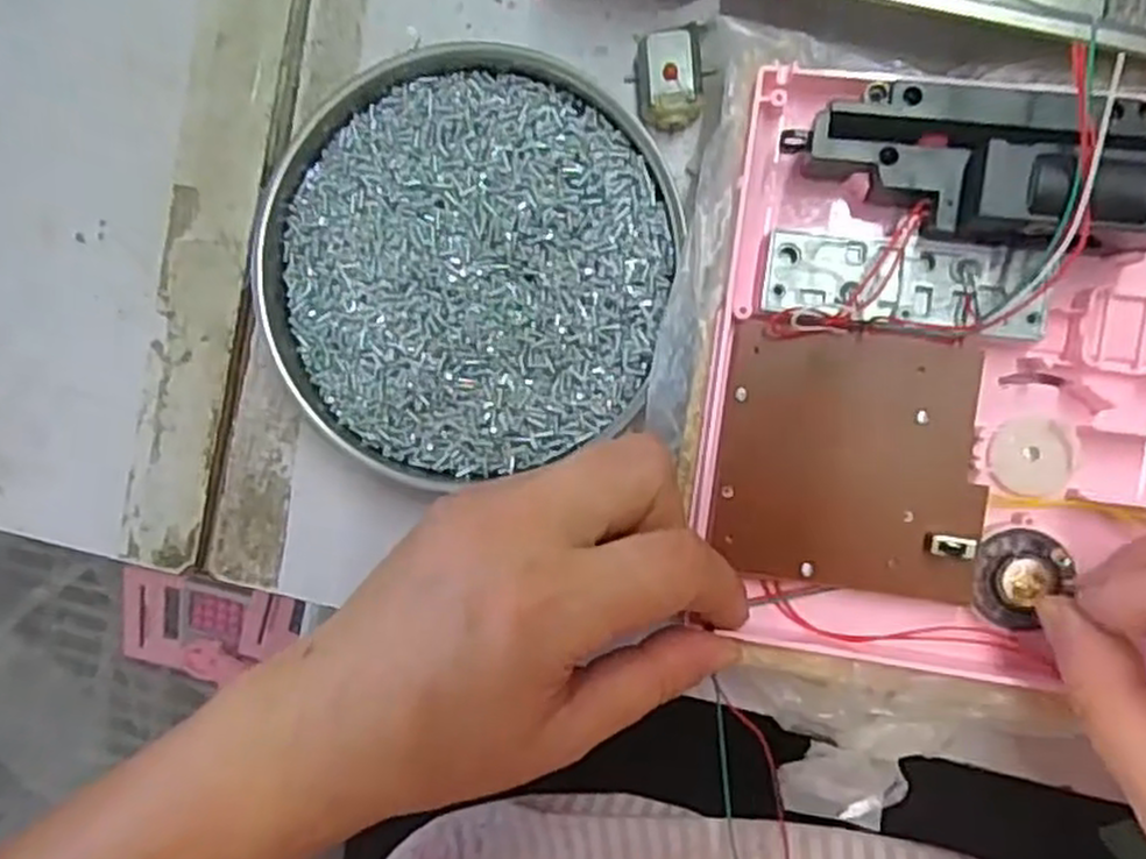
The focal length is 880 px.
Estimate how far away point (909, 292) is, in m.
0.242
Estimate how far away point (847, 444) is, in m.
0.250
